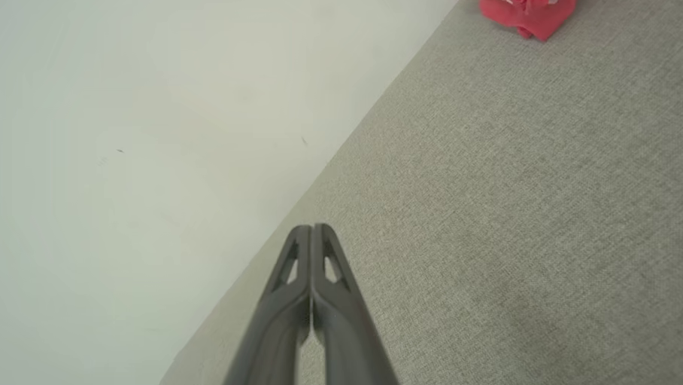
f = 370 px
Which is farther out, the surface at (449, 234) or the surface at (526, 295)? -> surface at (449, 234)
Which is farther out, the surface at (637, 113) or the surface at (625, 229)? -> surface at (637, 113)
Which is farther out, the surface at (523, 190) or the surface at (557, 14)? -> surface at (557, 14)
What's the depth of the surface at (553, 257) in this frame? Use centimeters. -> 17.1
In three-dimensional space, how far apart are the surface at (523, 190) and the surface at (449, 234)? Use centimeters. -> 4.9
